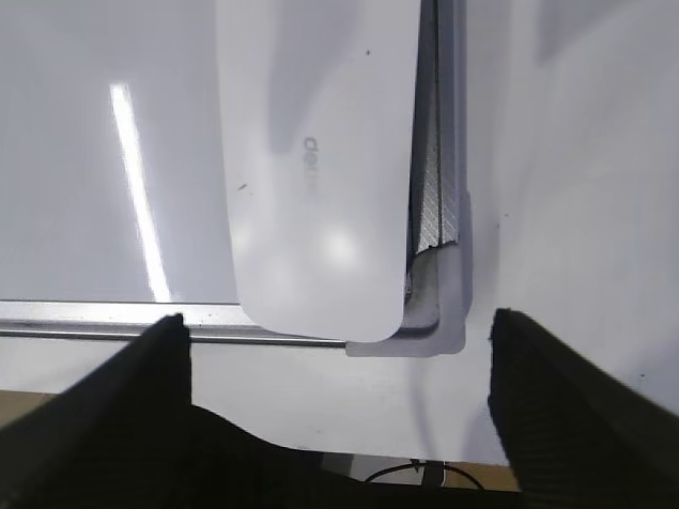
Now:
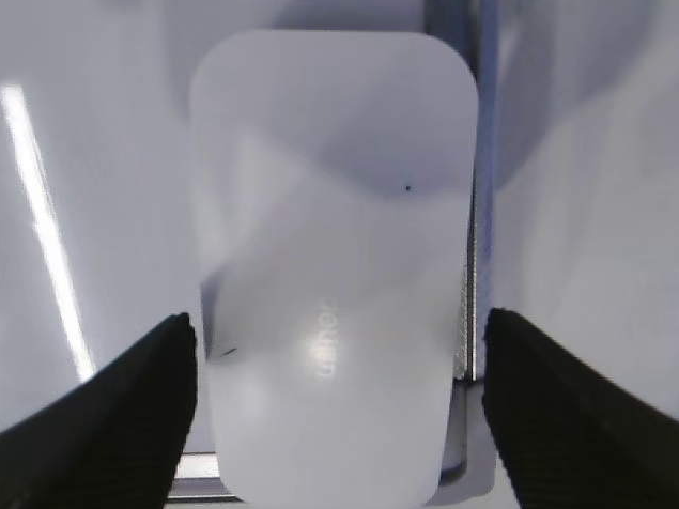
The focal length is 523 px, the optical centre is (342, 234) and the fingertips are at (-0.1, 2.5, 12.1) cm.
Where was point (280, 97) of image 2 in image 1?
out of view
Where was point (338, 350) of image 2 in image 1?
[318, 182]
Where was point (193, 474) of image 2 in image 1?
[230, 321]
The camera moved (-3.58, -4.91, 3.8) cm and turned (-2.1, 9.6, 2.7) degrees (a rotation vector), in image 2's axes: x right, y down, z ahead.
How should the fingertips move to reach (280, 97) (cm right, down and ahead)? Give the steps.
Same point in image 1: out of view, so can't triangulate
Depth by eye ≈ 11.0 cm
Right of the camera = (x − centre x) × depth ÷ focal length = (280 − 342) × 11.0 ÷ 523 = -1.3 cm
Down from the camera = (y − centre y) × depth ÷ focal length = (97 − 234) × 11.0 ÷ 523 = -2.9 cm
From the fingertips = (right, down, depth) − fingertips = (-1.3, -2.9, 11.0) − (-0.1, 2.5, 12.1) = (-1.2, -5.4, -1.1) cm
Would closing now pinch that exact spot? no
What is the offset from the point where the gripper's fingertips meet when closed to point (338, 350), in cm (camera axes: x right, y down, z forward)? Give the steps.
Same point in image 1: (318, 182)
Lens distortion: small
Corrected for the turn = (318, 182) rotated by (2.1, -9.6, -2.7) degrees = (225, 164)
Disparity in y = 164 − 350 = -186 px
Pixels from centre = 164 − 234 = -70 px
Depth = (focal length × move down − pixels from centre × move ahead) ÷ disparity = (523 × (-4.91) − (-70) × 3.8) ÷ (-186) = (-2567.93 − (-266)) ÷ (-186) = -2301.93 ÷ (-186) = 12.4 cm
Right of the camera = (x − centre x) × depth ÷ focal length = (338 − 342) × 12.4 ÷ 523 = -0.1 cm
Down from the camera = (y − centre y) × depth ÷ focal length = (350 − 234) × 12.4 ÷ 523 = 2.8 cm
From the fingertips = (right, down, depth) − fingertips = (-0.1, 2.8, 12.4) − (-0.1, 2.5, 12.1) = (0.0, 0.3, 0.3) cm
Would closing now pinch that exact spot? yes
